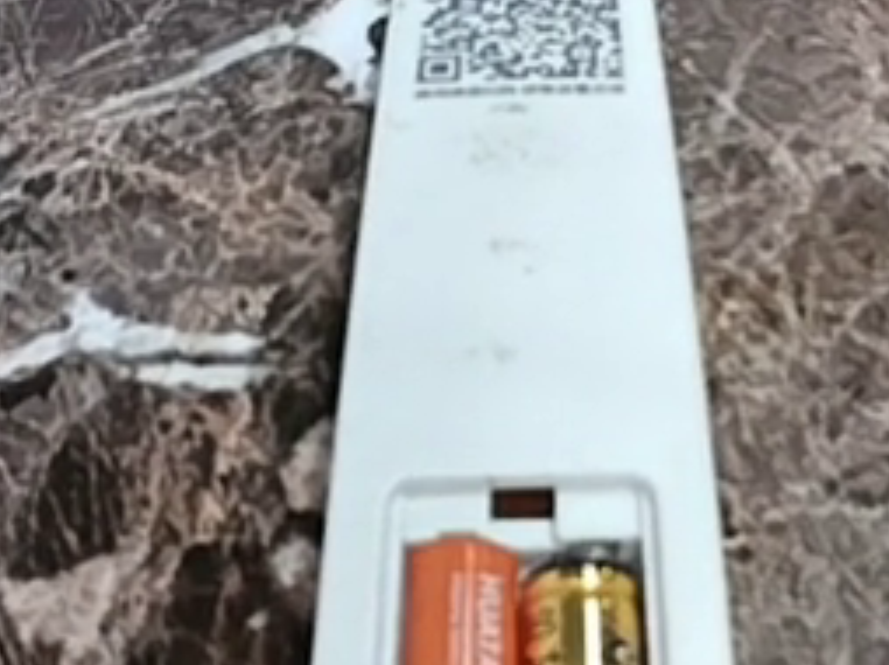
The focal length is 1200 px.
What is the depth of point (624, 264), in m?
0.123
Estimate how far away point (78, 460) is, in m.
0.139
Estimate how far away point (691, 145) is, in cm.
16.4
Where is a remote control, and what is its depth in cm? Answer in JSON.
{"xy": [519, 239], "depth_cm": 12.6}
